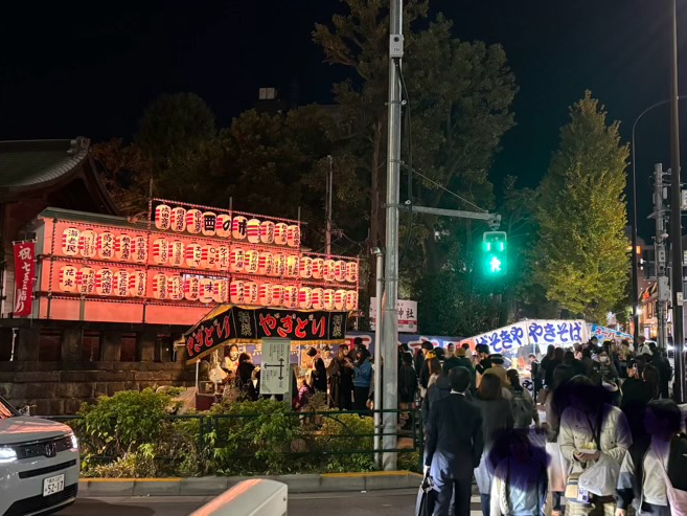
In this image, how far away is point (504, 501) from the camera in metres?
5.53

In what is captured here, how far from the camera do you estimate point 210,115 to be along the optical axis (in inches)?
1819

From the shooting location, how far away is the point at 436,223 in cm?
3516

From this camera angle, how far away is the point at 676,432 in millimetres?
5403

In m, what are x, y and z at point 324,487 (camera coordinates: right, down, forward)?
(-0.28, 3.46, 10.76)

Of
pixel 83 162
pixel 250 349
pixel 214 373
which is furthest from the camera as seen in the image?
pixel 83 162

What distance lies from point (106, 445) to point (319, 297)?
18332 mm

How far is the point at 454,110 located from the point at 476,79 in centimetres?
179

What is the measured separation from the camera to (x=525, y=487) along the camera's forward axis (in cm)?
548

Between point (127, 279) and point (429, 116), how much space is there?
16.2 m

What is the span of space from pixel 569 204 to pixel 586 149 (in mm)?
3195

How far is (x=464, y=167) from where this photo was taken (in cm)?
3524

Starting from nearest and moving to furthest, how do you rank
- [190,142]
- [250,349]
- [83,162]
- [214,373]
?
[214,373] < [250,349] < [83,162] < [190,142]

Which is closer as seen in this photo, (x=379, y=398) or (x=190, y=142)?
(x=379, y=398)

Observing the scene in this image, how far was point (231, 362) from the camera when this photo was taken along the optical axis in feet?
60.3

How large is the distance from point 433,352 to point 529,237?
30.2 metres

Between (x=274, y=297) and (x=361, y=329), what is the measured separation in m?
9.55

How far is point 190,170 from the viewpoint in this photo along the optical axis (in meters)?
36.8

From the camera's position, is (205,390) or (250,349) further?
(250,349)

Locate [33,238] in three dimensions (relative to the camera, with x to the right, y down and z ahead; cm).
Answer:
(-941, -60, 2158)

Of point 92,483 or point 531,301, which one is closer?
point 92,483

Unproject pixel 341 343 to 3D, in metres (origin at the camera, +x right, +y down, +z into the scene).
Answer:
(-0.06, 2.46, 20.45)

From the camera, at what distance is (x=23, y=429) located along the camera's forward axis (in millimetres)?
7220
